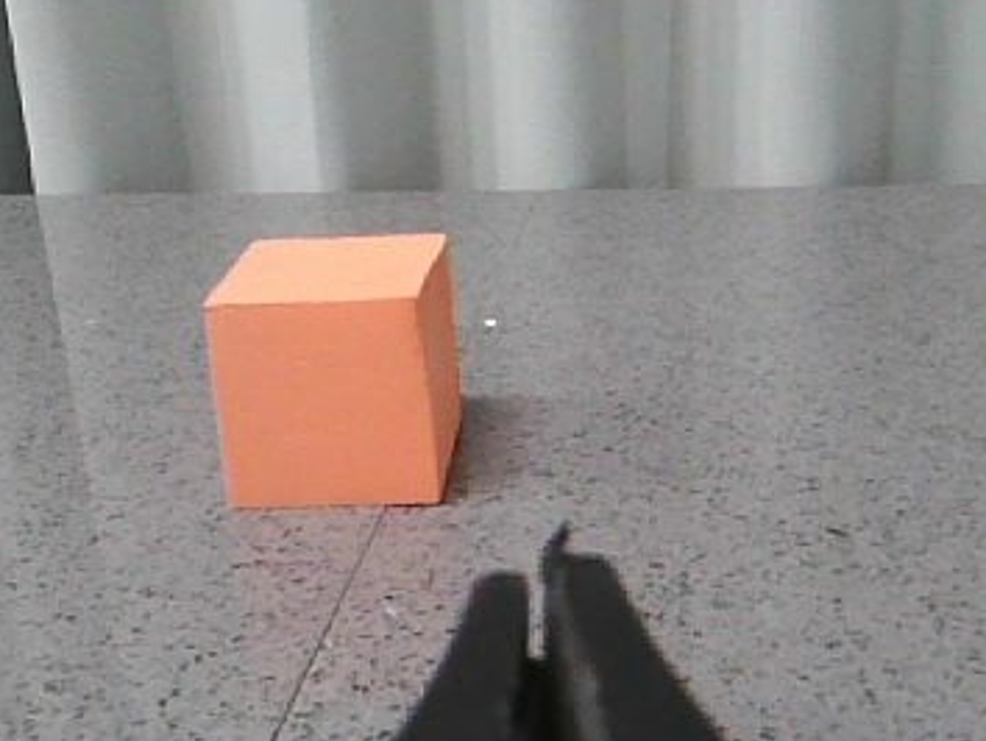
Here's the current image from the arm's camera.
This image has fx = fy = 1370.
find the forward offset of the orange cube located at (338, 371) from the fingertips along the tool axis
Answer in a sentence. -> Looking down the gripper's axis, the fingertips are behind the orange cube located at (338, 371) by 24.4 cm.
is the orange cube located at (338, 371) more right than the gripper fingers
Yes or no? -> no
